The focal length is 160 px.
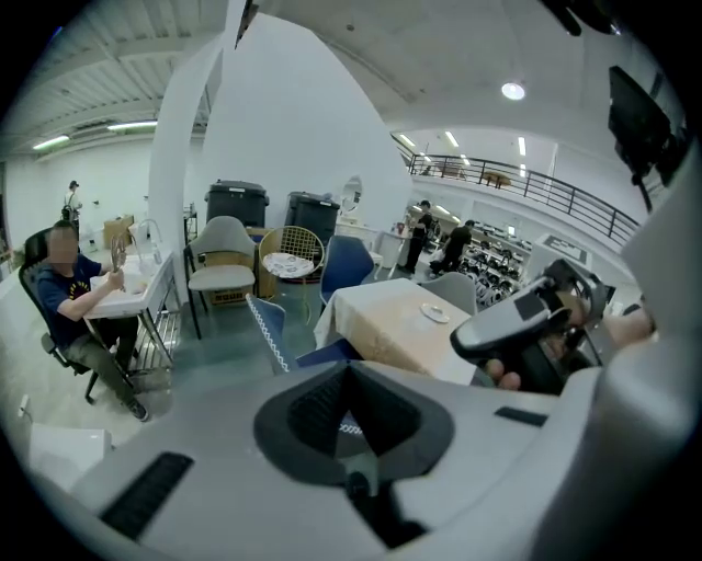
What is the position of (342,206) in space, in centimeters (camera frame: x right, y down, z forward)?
(-7.5, -123.8, 263.3)

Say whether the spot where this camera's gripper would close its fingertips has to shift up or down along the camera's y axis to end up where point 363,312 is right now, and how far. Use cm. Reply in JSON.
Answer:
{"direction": "down", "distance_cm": 7.2}

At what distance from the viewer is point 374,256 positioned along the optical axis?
2.499 m

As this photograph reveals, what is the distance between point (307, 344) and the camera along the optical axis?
1184 mm

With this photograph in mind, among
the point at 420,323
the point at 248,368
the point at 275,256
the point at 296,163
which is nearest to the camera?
the point at 420,323

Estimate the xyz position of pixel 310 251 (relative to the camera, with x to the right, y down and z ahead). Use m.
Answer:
(-0.419, -0.333, 1.869)

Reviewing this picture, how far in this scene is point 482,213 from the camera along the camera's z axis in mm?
3692

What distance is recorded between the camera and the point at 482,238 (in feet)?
12.573

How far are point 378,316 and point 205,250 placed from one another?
125.7 centimetres

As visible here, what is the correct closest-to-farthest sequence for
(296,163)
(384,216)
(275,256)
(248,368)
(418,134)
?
(248,368) → (275,256) → (296,163) → (384,216) → (418,134)

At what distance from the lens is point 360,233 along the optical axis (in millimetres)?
2773

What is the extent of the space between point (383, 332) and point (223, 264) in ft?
4.324

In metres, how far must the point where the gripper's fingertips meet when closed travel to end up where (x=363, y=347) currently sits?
0.548

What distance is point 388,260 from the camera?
3.452 meters

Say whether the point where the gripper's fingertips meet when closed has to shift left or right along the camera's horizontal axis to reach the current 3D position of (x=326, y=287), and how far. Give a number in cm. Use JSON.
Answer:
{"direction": "left", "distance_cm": 14.4}

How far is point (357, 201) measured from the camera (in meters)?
2.744

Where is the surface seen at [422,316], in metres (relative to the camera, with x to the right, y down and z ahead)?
(0.346, 0.165, 0.709)

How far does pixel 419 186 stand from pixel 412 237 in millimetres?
2196

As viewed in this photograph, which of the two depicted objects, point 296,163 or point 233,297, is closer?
point 233,297

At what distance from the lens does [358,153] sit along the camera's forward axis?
2.333 metres

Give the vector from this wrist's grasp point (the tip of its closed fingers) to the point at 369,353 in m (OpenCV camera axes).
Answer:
(0.075, 0.225, 0.482)

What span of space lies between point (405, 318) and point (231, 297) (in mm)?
1444

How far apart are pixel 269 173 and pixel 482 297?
4.464 meters

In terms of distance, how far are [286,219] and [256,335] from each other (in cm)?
131.6

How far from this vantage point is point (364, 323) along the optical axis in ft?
1.963

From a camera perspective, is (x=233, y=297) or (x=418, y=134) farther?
(x=418, y=134)
